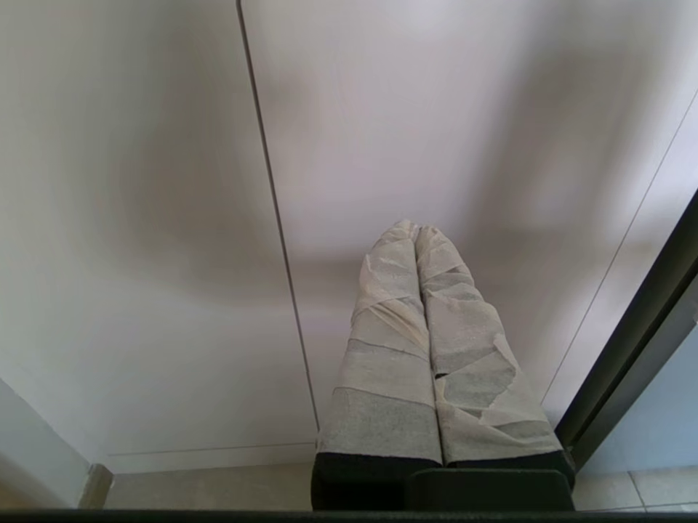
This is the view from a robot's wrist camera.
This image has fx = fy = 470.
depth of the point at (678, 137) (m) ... 0.517
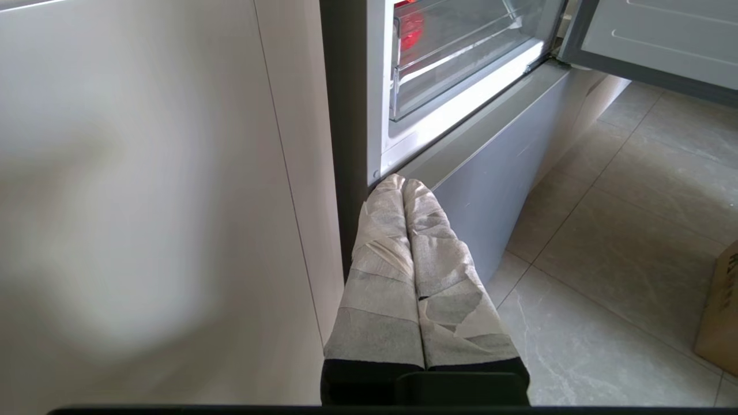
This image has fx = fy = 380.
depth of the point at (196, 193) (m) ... 0.312
